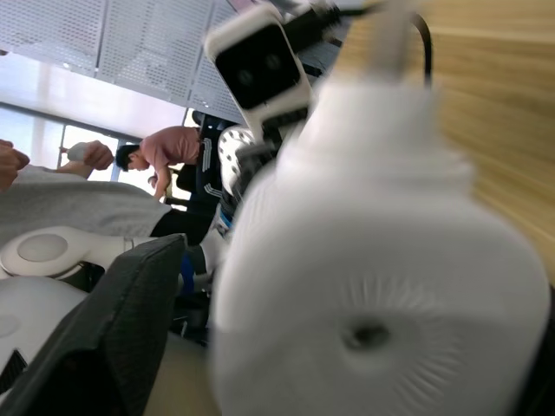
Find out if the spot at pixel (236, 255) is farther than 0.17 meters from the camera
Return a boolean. false
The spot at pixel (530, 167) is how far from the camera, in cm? around 28.4 centimeters
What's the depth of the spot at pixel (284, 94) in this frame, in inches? around 7.9 inches
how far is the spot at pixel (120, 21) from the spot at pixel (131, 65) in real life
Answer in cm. around 14.9 centimeters
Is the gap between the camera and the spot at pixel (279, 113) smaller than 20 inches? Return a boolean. true
